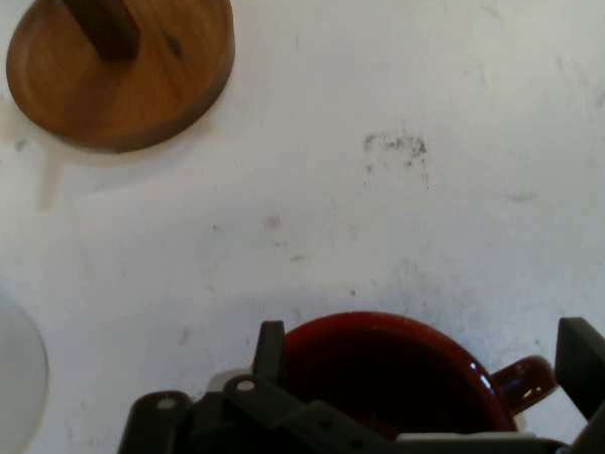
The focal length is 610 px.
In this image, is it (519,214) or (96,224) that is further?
(96,224)

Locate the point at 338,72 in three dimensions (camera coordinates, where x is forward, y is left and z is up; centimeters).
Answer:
(36.8, -2.2, 9.3)

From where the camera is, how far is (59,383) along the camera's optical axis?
1.055ft

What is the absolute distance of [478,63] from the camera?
352 millimetres

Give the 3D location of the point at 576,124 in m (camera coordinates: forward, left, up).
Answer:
(0.325, -0.144, 0.054)

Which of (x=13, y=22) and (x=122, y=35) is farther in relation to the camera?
(x=13, y=22)

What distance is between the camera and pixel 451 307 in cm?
29.8

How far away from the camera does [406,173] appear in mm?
332

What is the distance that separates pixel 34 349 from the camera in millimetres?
326

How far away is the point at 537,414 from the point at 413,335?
0.096 m

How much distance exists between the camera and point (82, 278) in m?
0.344

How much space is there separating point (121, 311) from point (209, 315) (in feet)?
0.164

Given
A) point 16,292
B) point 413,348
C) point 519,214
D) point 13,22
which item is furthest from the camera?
point 13,22

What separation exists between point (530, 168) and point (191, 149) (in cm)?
19.1

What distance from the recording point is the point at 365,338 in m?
0.227

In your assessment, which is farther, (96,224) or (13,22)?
(13,22)

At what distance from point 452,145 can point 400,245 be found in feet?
0.213

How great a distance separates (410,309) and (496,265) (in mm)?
48

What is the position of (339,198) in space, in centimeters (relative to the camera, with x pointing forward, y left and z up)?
(33.3, -2.0, 1.6)

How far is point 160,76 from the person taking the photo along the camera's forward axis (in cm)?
37.4

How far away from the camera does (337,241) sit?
0.324 meters

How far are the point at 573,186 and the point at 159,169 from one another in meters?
0.229

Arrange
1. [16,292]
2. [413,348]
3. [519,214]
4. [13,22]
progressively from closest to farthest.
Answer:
[413,348]
[519,214]
[16,292]
[13,22]
